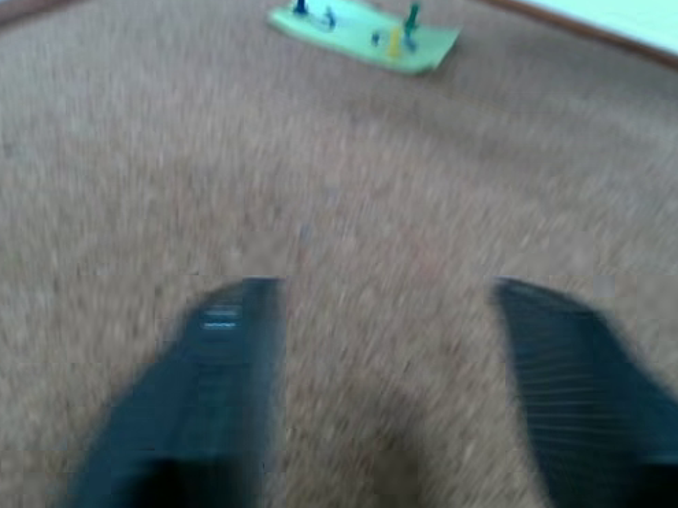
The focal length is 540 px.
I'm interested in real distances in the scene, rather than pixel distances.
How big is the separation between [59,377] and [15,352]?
0.44 inches

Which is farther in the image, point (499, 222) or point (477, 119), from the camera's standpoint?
point (477, 119)

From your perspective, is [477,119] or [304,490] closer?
[304,490]

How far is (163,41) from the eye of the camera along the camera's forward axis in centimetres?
20.8

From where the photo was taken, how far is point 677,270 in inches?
6.46

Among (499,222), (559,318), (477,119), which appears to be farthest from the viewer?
(477,119)

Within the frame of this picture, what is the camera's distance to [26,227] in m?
0.13

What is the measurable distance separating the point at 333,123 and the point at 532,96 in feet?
0.32

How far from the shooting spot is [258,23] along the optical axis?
9.19 inches

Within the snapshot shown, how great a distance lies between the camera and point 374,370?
4.70 inches

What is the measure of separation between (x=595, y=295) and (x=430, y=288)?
48mm

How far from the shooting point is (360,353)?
12.2 centimetres

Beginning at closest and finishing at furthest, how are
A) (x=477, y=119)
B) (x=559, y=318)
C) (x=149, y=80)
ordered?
(x=559, y=318)
(x=149, y=80)
(x=477, y=119)

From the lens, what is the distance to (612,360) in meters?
0.08

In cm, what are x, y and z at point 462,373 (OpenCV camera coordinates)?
(2.8, 2.7, 12.3)

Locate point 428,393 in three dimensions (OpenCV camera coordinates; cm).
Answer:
(1.9, 3.1, 11.8)

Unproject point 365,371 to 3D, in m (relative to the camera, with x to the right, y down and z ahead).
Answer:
(0.006, 0.026, 0.119)

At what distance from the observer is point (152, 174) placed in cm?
15.2

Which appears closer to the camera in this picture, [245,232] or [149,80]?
[245,232]

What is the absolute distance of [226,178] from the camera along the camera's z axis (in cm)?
15.6

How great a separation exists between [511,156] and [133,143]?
12.7cm

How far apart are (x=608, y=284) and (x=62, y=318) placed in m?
0.14

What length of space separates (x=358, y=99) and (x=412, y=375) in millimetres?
119
